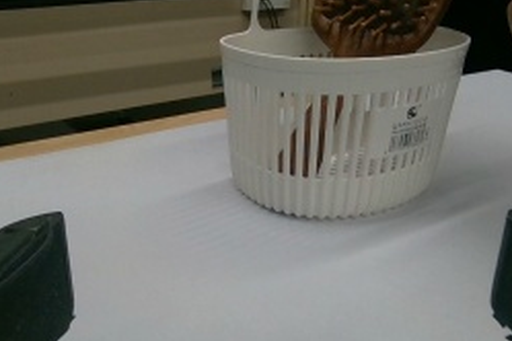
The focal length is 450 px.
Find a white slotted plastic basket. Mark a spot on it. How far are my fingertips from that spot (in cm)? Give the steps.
Where the fingertips would meet: pixel (271, 231), depth ≈ 11.4 cm
White slotted plastic basket: pixel (379, 97), depth ≈ 23.9 cm
Forward = object depth - fingertip depth = 23.9 - 11.4 = 12.5 cm
Right of the fingertips ≈ 6.9 cm
Down from the fingertips ≈ -6.4 cm
Distance = sqrt(forward^2 + right^2 + down^2) = sqrt(12.5^2 + 6.9^2 + (-6.4)^2) = 15.6 cm
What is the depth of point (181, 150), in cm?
39.1
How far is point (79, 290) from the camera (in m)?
0.232
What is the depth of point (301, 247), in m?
0.260
